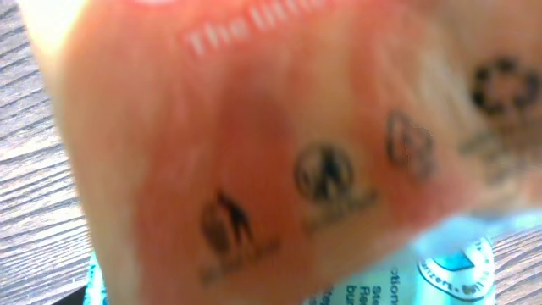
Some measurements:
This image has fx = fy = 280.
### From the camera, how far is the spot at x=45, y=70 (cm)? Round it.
about 14 centimeters

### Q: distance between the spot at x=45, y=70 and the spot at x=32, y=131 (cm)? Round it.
about 3 centimeters

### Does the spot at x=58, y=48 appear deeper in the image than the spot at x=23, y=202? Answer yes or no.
no

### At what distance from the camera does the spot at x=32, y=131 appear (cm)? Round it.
about 15 centimeters

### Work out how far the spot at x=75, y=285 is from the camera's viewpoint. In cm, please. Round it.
about 16 centimeters

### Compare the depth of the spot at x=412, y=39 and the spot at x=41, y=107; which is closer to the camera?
the spot at x=412, y=39

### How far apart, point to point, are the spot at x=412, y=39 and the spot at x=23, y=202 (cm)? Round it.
about 21 centimeters

